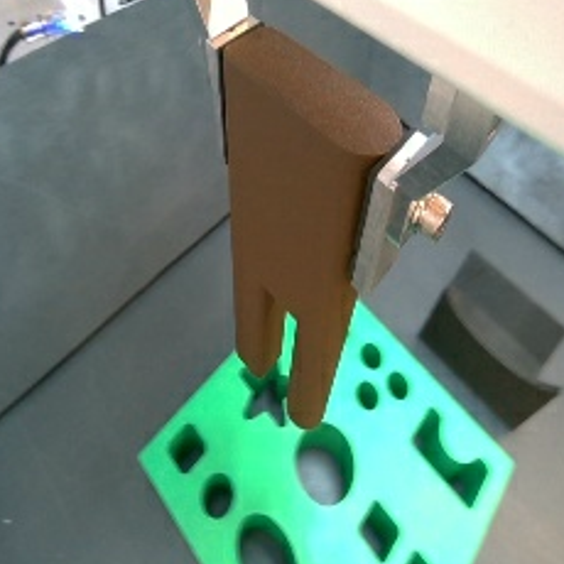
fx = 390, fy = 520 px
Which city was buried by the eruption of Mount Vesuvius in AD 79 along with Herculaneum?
Pompeii
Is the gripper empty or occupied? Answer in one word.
Occupied
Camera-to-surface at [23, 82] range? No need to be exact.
35 cm
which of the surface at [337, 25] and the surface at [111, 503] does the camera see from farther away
the surface at [337, 25]
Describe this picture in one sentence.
A metal gripper holds a brown two-pronged block above a green board with variously shaped holes, with a dark curved block lying nearby on a grey surface.
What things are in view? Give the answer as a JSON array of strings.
["metal gripper jaws", "brown two-pronged block", "green board with shaped holes", "dark block with a curved side", "grey surface"]
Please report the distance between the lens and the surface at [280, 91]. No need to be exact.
13 cm
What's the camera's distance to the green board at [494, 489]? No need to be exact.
34 cm
